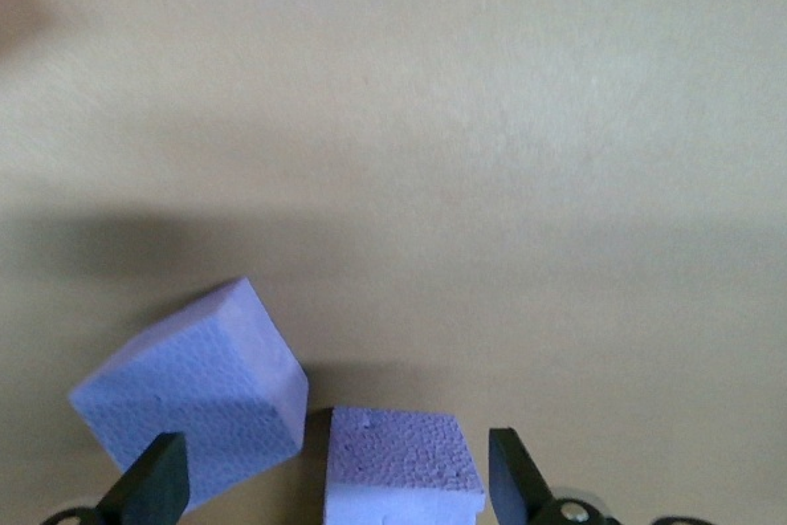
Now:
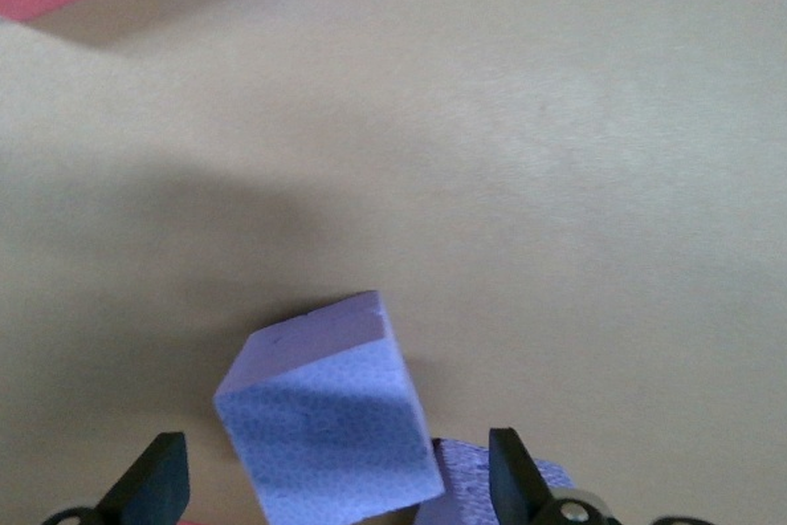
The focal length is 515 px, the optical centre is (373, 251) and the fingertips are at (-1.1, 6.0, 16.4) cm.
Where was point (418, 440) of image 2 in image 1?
[263, 404]
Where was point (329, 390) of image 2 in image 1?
[172, 370]
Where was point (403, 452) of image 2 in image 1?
[252, 417]
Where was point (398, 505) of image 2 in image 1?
[260, 470]
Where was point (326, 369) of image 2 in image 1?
[165, 351]
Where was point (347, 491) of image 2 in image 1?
[209, 462]
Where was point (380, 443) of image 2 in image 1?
[229, 412]
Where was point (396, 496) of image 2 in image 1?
[256, 460]
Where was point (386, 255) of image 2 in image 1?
[248, 241]
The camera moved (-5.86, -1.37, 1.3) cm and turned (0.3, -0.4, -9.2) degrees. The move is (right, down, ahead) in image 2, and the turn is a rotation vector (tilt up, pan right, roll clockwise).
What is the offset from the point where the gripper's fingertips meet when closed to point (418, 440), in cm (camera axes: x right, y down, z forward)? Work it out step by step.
In image 1: (263, 404)
Lens distortion: small
Corrected for the turn = (263, 404) rotated by (-0.3, 0.4, 9.2) degrees = (243, 387)
Disparity in x = 243 - 418 = -175 px
Pixels from centre = 243 - 373 = -130 px
Depth = (focal length * move right - pixels from centre * move ahead) / disparity = (515 * (-5.86) - (-130) * 1.3) / (-175) = (-3017.9 - (-169)) / (-175) = -2848.9 / (-175) = 16.3 cm
Right of the camera = (x - centre x) * depth / focal length = (418 - 373) * 16.3 / 515 = 1.4 cm
Down from the camera = (y - centre y) * depth / focal length = (440 - 251) * 16.3 / 515 = 6.0 cm
From the fingertips = (right, down, depth) - fingertips = (1.4, 6.0, 16.3) - (-1.1, 6.0, 16.4) = (2.5, 0.0, -0.1) cm
Between the fingers? maybe
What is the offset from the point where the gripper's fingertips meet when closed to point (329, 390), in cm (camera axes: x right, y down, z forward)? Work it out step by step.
In image 1: (172, 370)
Lens distortion: small
Corrected for the turn = (172, 370) rotated by (-0.3, 0.4, 9.2) degrees = (159, 339)
Disparity in x = 159 - 329 = -170 px
Pixels from centre = 159 - 373 = -214 px
Depth = (focal length * move right - pixels from centre * move ahead) / disparity = (515 * (-5.86) - (-214) * 1.3) / (-170) = (-3017.9 - (-278.2)) / (-170) = -2739.7 / (-170) = 16.1 cm
Right of the camera = (x - centre x) * depth / focal length = (329 - 373) * 16.1 / 515 = -1.4 cm
Down from the camera = (y - centre y) * depth / focal length = (390 - 251) * 16.1 / 515 = 4.3 cm
From the fingertips = (right, down, depth) - fingertips = (-1.4, 4.3, 16.1) - (-1.1, 6.0, 16.4) = (-0.3, -1.7, -0.3) cm
Between the fingers? maybe
